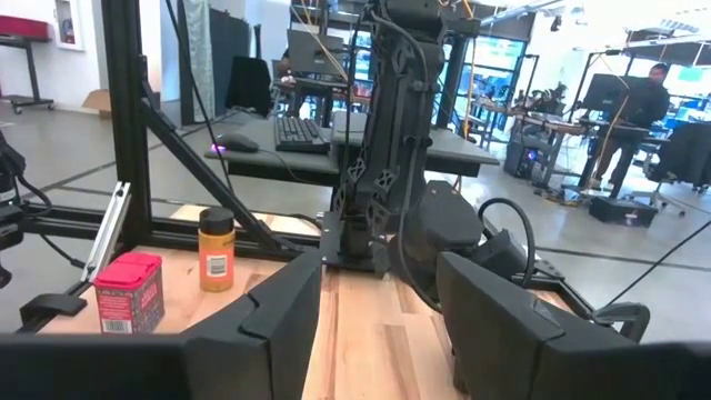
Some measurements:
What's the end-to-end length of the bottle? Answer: Roughly 11.7 cm.
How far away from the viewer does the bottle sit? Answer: 47.7 cm, roughly.
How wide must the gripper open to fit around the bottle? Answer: 4.5 cm or so.
